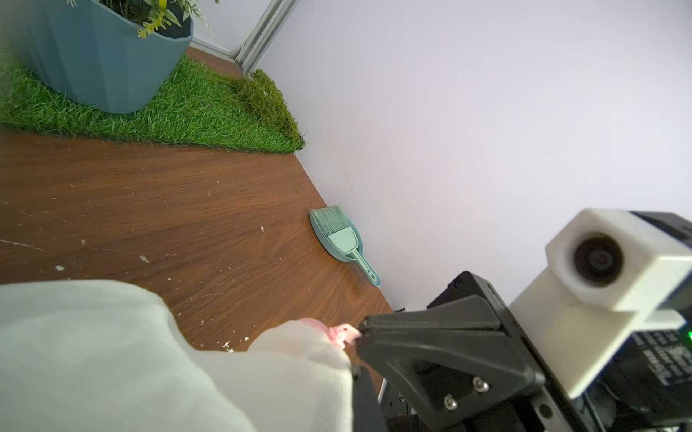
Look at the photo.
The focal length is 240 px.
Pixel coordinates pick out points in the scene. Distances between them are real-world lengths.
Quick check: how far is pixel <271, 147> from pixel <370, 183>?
The Euclidean distance from pixel <271, 147> to pixel <370, 183> measures 0.224 m.
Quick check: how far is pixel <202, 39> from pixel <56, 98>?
The Euclidean distance from pixel <202, 39> to pixel <56, 98> measures 0.323 m.
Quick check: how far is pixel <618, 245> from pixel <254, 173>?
The Euclidean distance from pixel <618, 245> to pixel <254, 173> measures 0.458 m.
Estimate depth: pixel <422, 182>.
Pixel <422, 182> has a depth from the camera of 0.511 m.
